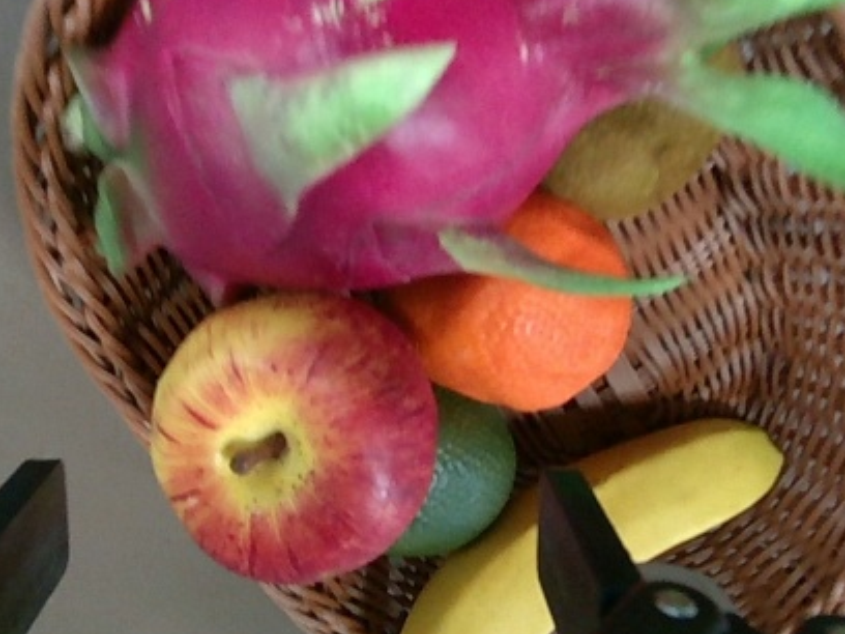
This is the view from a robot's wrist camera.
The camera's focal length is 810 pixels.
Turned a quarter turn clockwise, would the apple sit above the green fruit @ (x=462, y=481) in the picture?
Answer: yes
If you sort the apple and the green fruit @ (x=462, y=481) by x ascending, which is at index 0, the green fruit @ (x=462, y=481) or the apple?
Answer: the apple
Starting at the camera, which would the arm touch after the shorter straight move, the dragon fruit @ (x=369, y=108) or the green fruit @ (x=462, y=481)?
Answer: the dragon fruit
